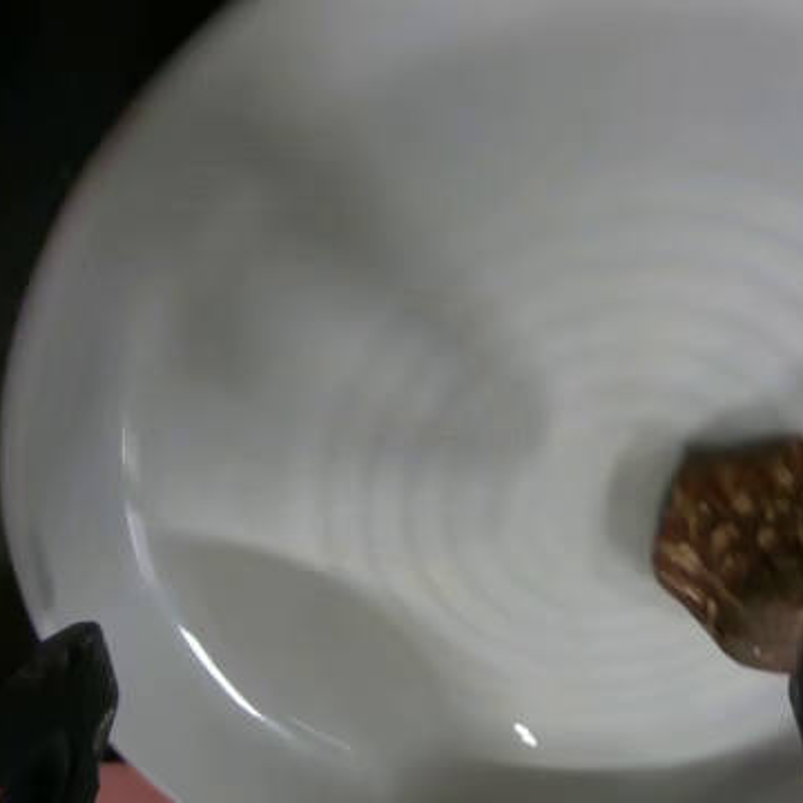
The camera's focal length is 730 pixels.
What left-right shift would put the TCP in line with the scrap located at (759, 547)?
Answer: My estimate is 4.7 cm right.
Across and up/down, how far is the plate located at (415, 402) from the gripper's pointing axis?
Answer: Move the gripper 0.6 cm left and 2.1 cm up.
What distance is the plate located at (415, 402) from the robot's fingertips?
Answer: Estimated at 4.0 cm.
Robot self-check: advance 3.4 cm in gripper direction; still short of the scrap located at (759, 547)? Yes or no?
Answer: No
